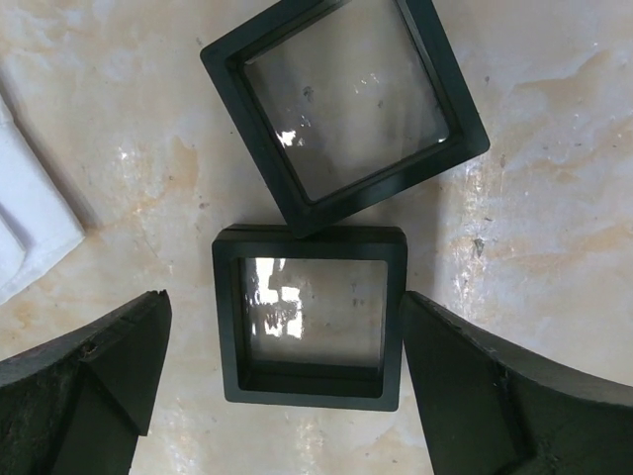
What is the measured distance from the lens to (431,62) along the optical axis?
132 mm

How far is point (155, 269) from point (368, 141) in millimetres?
104

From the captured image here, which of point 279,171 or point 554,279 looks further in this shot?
point 554,279

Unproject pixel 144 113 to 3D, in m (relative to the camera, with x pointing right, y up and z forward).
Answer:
(-0.067, 0.048, 0.163)

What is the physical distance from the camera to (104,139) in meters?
0.168

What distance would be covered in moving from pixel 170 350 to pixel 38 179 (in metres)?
0.093

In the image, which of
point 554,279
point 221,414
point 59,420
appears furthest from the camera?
point 221,414

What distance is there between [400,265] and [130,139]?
0.116 metres

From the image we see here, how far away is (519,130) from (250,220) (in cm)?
10.3

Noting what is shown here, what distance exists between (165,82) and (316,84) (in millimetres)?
57

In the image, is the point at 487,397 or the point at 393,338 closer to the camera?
the point at 487,397

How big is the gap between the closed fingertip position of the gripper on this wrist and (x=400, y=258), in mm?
45

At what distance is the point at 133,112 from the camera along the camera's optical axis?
163mm

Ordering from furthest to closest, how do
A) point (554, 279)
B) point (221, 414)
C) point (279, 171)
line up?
point (221, 414), point (554, 279), point (279, 171)

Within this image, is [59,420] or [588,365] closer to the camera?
[59,420]

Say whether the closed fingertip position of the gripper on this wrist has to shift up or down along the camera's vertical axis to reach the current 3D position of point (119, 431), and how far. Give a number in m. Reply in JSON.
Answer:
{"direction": "down", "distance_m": 0.027}

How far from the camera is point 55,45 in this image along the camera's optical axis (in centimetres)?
15.9

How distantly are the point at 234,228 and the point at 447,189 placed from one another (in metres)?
0.082

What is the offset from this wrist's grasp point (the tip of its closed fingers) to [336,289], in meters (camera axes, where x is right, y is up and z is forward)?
(0.020, 0.000, 0.027)

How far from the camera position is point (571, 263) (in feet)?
0.532

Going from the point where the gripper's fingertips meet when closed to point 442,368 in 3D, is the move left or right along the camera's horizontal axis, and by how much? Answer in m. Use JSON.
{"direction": "right", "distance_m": 0.044}

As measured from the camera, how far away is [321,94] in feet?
0.505

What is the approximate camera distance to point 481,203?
6.27 inches

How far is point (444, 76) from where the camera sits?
13.1 cm

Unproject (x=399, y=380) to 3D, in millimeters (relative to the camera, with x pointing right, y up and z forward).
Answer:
(32, -56, 170)

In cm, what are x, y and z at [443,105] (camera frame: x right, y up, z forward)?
(4.1, 4.3, 14.1)

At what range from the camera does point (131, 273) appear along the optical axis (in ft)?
0.604
